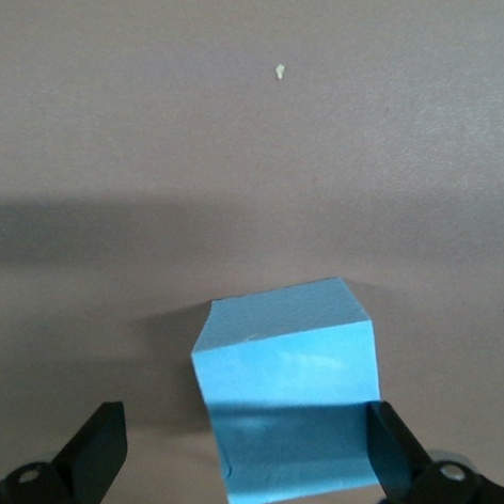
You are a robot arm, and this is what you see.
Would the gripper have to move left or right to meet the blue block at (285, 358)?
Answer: right
